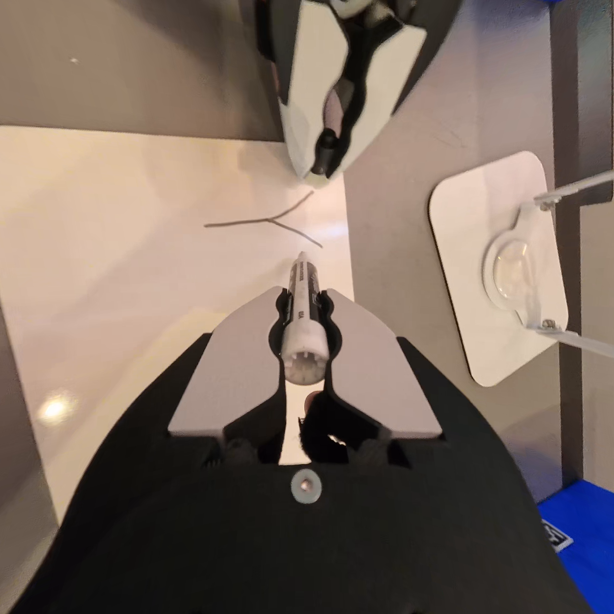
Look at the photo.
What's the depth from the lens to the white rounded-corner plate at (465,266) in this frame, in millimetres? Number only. 262
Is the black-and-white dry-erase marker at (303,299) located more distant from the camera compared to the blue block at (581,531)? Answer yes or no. no
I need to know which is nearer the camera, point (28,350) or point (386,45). point (386,45)
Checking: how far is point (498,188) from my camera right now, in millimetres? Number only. 268
